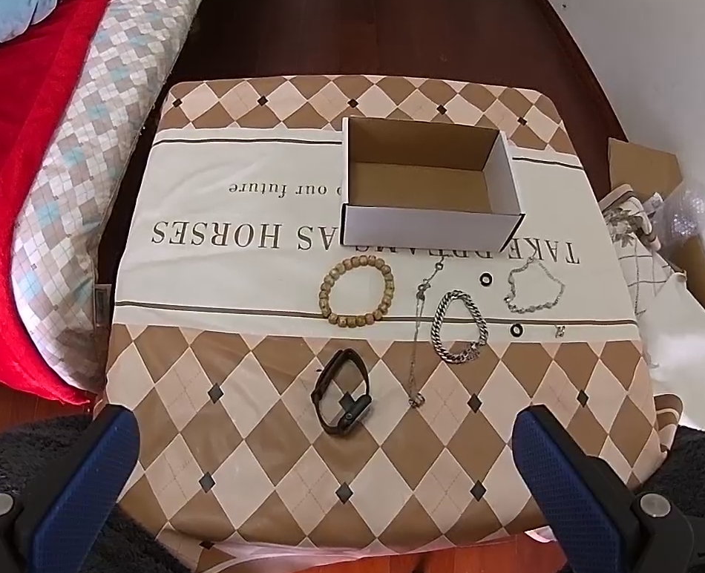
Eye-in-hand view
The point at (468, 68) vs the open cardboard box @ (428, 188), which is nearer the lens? The open cardboard box @ (428, 188).
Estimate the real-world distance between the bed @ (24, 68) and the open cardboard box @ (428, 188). 65.4 centimetres.
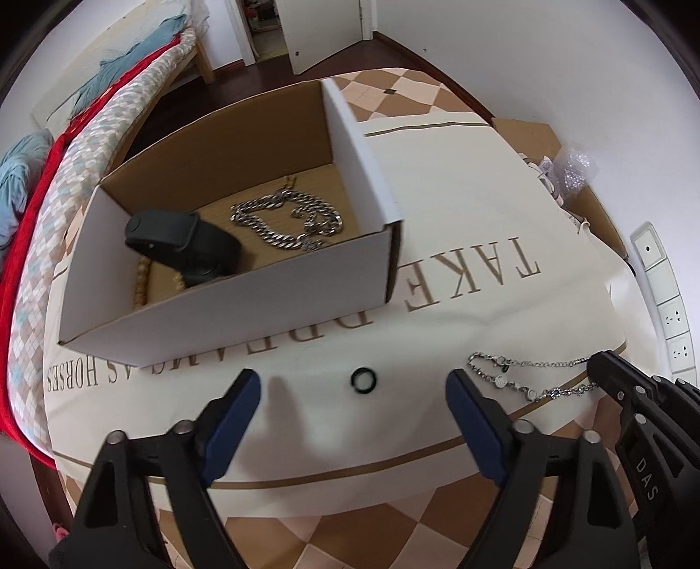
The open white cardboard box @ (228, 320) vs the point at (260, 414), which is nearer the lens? The open white cardboard box @ (228, 320).
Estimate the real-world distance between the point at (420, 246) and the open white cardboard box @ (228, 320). 11.3 centimetres.
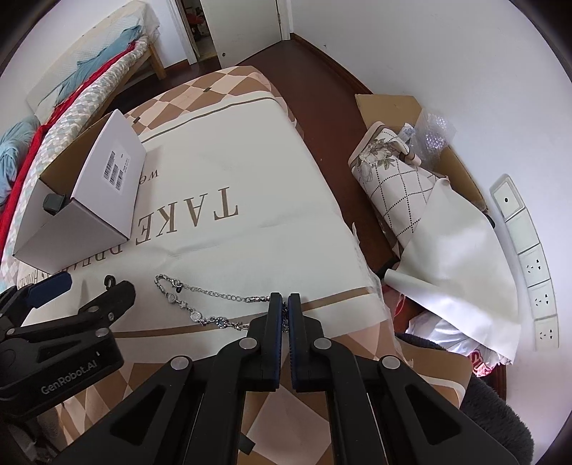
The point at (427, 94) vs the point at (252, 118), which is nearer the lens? The point at (252, 118).
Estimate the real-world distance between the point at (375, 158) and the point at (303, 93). 74.8 centimetres.
